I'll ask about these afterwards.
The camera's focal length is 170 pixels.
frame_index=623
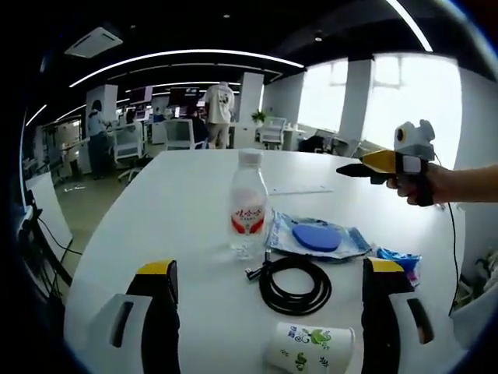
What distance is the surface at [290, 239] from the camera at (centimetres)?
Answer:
31.6 cm
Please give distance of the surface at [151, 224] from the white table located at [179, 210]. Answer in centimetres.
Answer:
8.1 cm
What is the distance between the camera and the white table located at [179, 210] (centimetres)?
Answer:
36.1 cm
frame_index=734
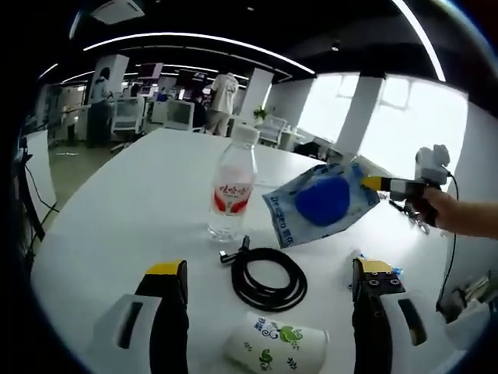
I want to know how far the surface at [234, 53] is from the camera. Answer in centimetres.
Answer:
358.7 cm
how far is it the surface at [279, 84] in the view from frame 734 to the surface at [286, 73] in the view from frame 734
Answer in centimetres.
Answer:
118.7 cm
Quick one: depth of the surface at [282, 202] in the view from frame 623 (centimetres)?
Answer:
45.9 cm
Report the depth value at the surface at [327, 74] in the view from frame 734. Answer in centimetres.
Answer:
324.0 cm
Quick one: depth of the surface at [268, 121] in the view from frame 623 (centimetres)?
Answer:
309.8 cm
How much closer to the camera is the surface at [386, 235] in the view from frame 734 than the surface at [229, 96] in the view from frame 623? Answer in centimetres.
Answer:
177.6 cm
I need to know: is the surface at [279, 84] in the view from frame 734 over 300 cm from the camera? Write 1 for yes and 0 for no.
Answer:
1
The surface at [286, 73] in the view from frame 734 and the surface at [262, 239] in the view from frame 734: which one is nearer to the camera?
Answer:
The surface at [262, 239] in the view from frame 734
